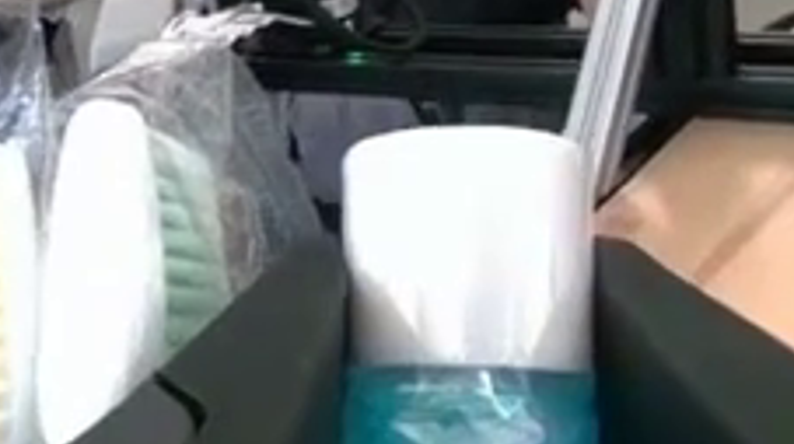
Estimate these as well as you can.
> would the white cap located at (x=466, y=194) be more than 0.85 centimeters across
Yes.
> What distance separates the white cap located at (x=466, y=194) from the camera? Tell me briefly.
The white cap located at (x=466, y=194) appears at a camera distance of 9.4 centimeters.
